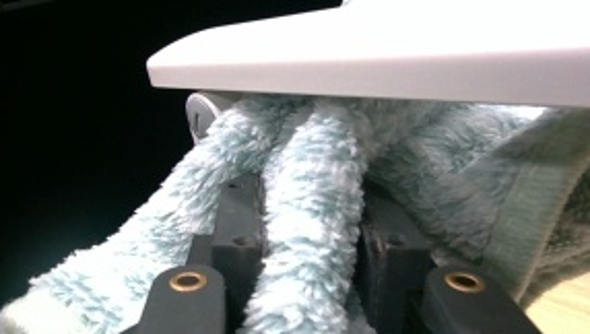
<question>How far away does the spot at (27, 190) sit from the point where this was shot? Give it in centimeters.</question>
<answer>Around 105.9 centimeters.</answer>
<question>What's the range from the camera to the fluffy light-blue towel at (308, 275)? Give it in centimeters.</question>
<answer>Roughly 8.0 centimeters.</answer>
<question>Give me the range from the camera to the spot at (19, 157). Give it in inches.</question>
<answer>Approximately 40.7 inches.</answer>
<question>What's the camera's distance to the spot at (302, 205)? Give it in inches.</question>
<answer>3.5 inches, roughly.</answer>
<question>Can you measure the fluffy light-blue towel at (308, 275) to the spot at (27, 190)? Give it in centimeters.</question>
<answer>About 118.5 centimeters apart.</answer>
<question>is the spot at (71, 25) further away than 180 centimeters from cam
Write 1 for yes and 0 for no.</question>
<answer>0</answer>
